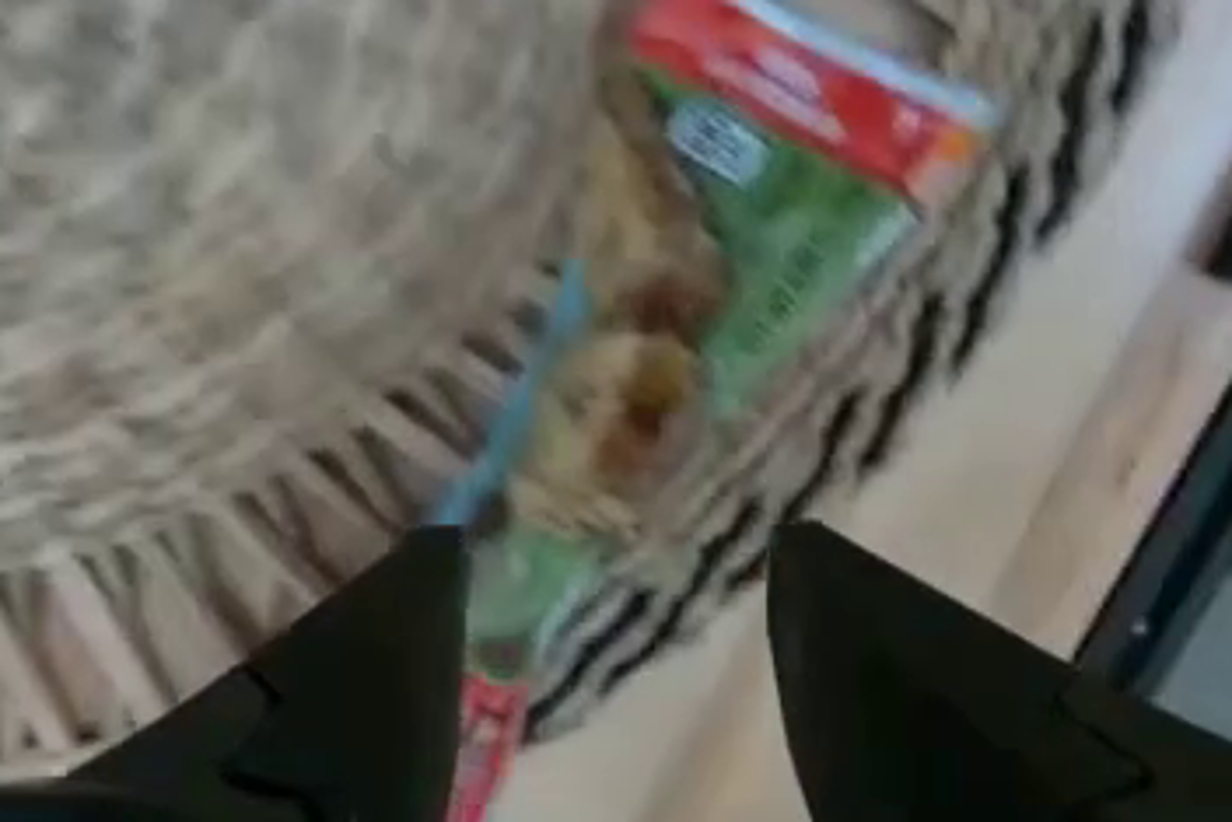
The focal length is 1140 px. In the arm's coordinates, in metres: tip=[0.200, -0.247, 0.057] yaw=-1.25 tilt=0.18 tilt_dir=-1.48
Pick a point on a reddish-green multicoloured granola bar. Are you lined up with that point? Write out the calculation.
Reddish-green multicoloured granola bar: at (743, 232)
Spot straight below the gripper: (517, 352)
Offset right in the picture ≈ 0.028 m
Offset up in the picture ≈ 0.020 m
Picture right, in the arm's axes = (cos(yaw), sin(yaw)) = (cos(-1.25), sin(-1.25)) = (0.315, -0.949)
Picture up, in the arm's axes = (-sin(yaw), cos(yaw)) = (0.949, 0.315)
Move = offset right × picture right + offset up × picture up = 0.028 × (0.315, -0.949) + 0.020 × (0.949, 0.315) = (0.028, -0.020) m
Goal = tip + move = (0.200, -0.247) + (0.028, -0.020) = (0.228, -0.267) m
Distance to move = √(0.028² + (-0.020)²) = 0.034 m
Lined up (within 0.02 m)? 0.034 ≥ 0.02, so no
